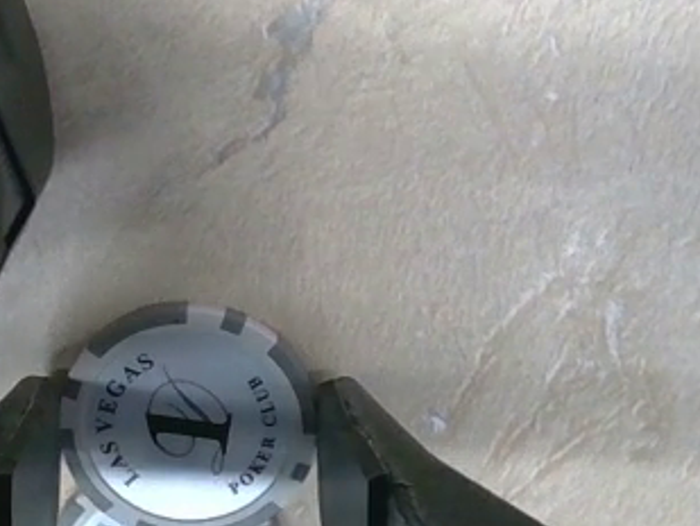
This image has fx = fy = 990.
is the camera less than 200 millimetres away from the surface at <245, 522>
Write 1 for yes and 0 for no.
1
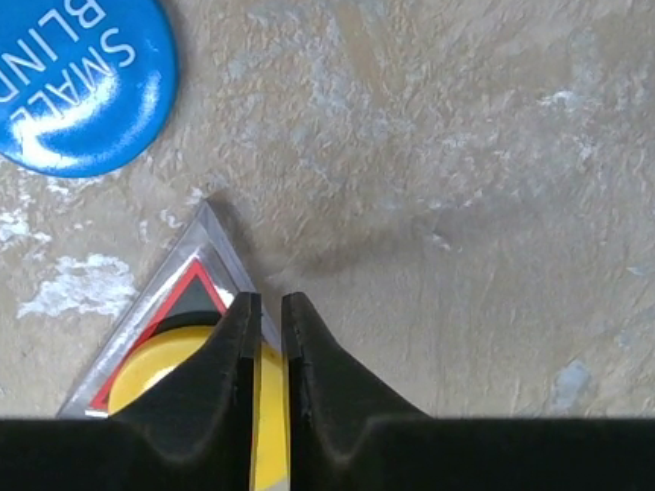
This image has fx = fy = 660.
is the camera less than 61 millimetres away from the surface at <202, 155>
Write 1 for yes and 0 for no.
0
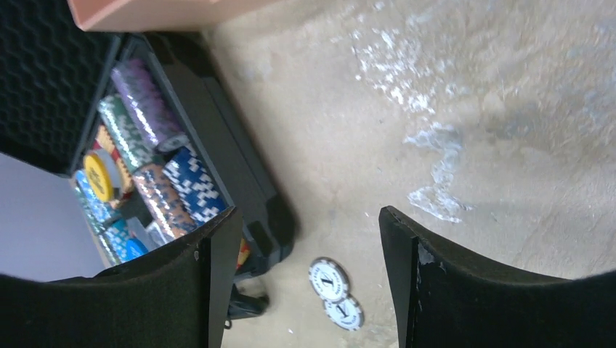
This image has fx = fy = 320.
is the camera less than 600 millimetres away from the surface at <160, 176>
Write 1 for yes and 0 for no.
1
